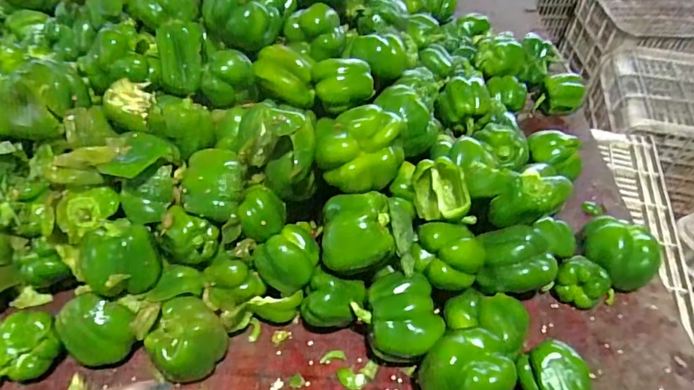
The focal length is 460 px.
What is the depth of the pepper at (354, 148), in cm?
54.6
